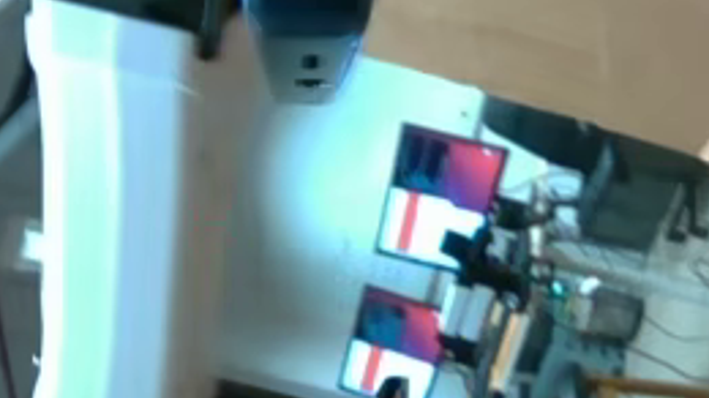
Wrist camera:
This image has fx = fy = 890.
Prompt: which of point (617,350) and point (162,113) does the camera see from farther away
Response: The more distant is point (617,350).

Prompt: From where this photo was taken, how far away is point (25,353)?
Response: Around 498 centimeters.

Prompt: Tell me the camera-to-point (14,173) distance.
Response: About 459 centimeters.

